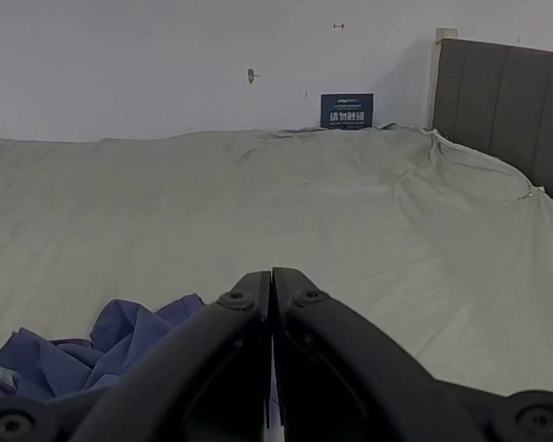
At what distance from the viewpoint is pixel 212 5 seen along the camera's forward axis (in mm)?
917

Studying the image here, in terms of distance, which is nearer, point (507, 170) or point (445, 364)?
point (445, 364)

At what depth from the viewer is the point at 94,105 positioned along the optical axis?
3.345 ft

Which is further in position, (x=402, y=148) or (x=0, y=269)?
(x=402, y=148)

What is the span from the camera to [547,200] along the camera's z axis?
0.567 metres

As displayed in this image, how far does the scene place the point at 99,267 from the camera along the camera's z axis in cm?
50.4

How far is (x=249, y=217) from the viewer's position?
2.114 ft

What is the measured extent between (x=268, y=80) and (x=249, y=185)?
1.485 ft

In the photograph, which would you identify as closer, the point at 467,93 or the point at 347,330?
the point at 347,330

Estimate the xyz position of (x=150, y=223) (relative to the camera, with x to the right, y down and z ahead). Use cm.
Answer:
(-21.3, 1.1, 61.6)

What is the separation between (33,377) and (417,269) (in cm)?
48.9

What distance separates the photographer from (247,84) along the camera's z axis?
1048mm

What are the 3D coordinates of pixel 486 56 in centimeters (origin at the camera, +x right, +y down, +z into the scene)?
(52.6, -37.2, 75.3)

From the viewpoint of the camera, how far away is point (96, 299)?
0.447 metres

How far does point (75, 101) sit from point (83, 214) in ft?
1.922

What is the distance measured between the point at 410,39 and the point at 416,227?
75.3cm

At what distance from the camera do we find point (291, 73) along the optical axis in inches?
41.18

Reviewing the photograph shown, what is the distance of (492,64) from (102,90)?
3.599 ft

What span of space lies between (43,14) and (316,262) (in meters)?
1.060

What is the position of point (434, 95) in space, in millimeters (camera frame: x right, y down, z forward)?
(501, -372, 1047)

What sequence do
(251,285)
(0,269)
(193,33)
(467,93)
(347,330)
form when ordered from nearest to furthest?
(347,330) < (251,285) < (0,269) < (467,93) < (193,33)

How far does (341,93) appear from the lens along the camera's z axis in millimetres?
1096

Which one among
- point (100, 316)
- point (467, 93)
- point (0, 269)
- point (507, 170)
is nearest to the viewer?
point (100, 316)
